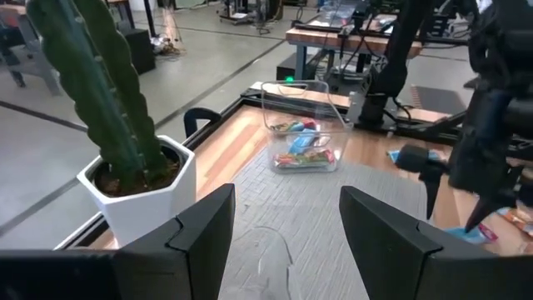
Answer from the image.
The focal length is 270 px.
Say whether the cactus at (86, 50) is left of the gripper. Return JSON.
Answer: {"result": true}
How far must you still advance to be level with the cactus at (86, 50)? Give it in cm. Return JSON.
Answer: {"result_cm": 15.9}
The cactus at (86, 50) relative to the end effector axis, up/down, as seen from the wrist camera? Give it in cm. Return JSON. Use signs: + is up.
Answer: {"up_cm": 6.0}
